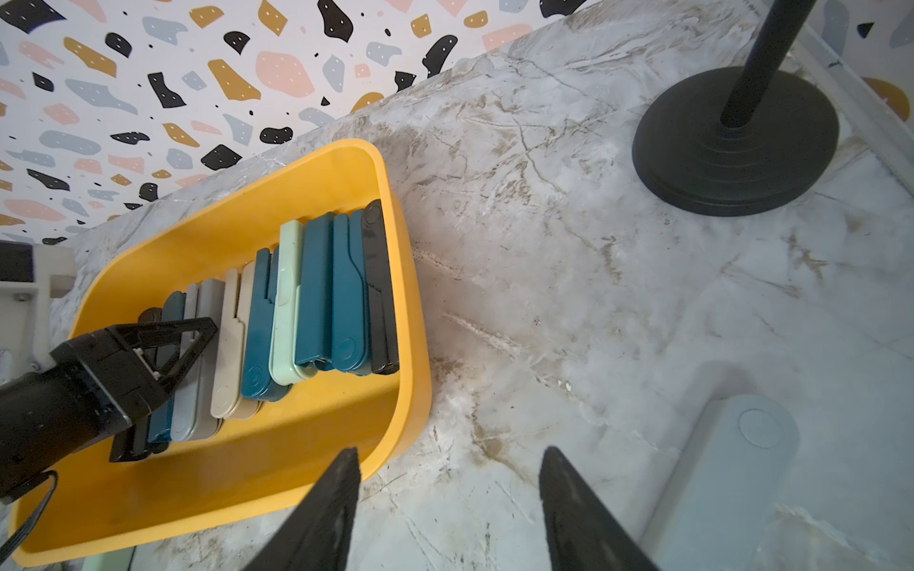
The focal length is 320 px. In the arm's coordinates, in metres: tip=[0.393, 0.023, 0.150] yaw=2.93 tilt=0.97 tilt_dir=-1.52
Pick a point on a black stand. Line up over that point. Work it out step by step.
Black stand: at (734, 145)
Going straight down, the gripper lands at: (523, 459)
Gap right in the picture ≈ 0.160 m
Gap up in the picture ≈ 0.178 m
Picture right, in the arm's axes = (cos(yaw), sin(yaw)) = (cos(2.93), sin(2.93)) = (-0.978, 0.210)
Picture up, in the arm's axes = (-sin(yaw), cos(yaw)) = (-0.210, -0.978)
Move = gap right × picture right + gap up × picture up = 0.160 × (-0.978, 0.210) + 0.178 × (-0.210, -0.978) = (-0.194, -0.140) m
Goal = tip + move = (0.393, 0.023) + (-0.194, -0.140) = (0.199, -0.117) m
Length of the move = √((-0.194)² + (-0.140)²) = 0.239 m
Lined up to begin with (within 0.02 m)? 0.239 ≥ 0.02, so no
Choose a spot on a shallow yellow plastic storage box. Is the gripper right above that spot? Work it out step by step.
Shallow yellow plastic storage box: at (233, 477)
Going straight down, the gripper lands at: (523, 459)
Gap right in the picture ≈ -0.249 m
Gap up in the picture ≈ -0.017 m
Picture right, in the arm's axes = (cos(yaw), sin(yaw)) = (cos(2.93), sin(2.93)) = (-0.978, 0.210)
Picture up, in the arm's axes = (-sin(yaw), cos(yaw)) = (-0.210, -0.978)
Move = gap right × picture right + gap up × picture up = -0.249 × (-0.978, 0.210) + (-0.017) × (-0.210, -0.978) = (0.247, -0.036) m
Goal = tip + move = (0.393, 0.023) + (0.247, -0.036) = (0.640, -0.013) m
Length of the move = √(0.247² + (-0.036)²) = 0.250 m
Lined up (within 0.02 m)? 0.250 ≥ 0.02, so no
